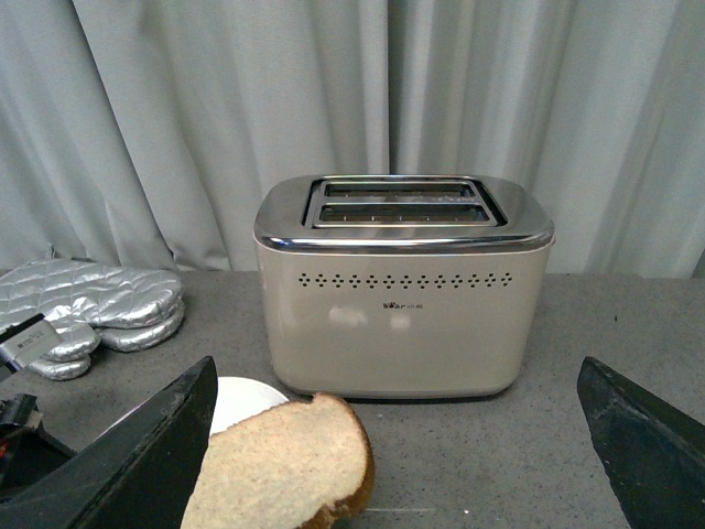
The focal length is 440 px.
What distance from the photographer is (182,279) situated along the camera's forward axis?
24.97 inches

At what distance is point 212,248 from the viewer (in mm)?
636

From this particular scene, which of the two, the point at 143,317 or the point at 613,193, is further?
the point at 613,193

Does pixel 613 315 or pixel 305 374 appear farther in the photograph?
pixel 613 315

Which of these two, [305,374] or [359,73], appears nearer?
[305,374]

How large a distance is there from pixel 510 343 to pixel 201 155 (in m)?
0.444

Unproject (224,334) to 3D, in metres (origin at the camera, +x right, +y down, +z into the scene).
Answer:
(-0.155, 0.078, 0.526)

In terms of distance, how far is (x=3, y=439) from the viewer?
27.2 cm

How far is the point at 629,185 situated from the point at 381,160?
328 mm

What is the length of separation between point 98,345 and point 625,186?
0.691 meters

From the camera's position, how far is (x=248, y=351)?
50.0 cm

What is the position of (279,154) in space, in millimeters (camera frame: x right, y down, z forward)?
(-92, -143, 545)

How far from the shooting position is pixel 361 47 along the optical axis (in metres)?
0.498

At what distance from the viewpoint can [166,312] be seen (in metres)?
0.514

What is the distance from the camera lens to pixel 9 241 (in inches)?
25.25

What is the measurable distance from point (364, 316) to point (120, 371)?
0.968 feet

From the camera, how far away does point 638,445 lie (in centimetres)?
8.0

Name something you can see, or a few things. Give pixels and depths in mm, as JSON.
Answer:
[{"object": "bread", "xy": [285, 463], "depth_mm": 287}, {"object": "toaster", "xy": [402, 298], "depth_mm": 358}, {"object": "grey curtain", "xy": [332, 99], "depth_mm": 530}]
